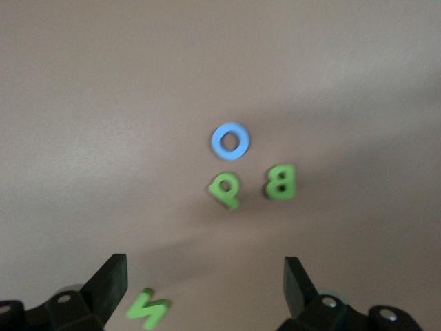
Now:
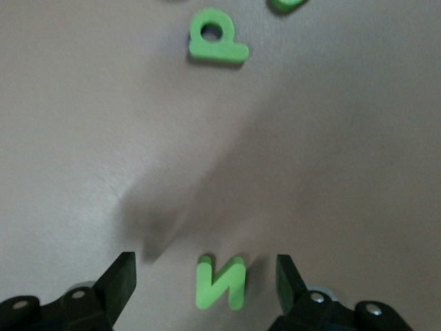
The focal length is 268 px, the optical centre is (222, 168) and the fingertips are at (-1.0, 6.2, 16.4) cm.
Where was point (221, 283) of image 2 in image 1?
[147, 310]
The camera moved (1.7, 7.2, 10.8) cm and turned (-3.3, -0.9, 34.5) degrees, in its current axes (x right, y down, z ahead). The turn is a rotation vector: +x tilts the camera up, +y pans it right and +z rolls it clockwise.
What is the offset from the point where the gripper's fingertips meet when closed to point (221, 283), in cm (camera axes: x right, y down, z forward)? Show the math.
Match in image 1: (147, 310)
Lens distortion: small, but the shift is too small to rely on once the turn is undone
Depth by eye ≈ 16.3 cm
Right of the camera = (x - centre x) * depth / focal length = (221 - 222) * 16.3 / 268 = -0.1 cm
Down from the camera = (y - centre y) * depth / focal length = (283 - 168) * 16.3 / 268 = 7.0 cm
From the fingertips = (right, down, depth) - fingertips = (-0.1, 7.0, 16.3) - (-1.0, 6.2, 16.4) = (0.9, 0.8, -0.1) cm
Would the fingertips close on that exact spot? yes
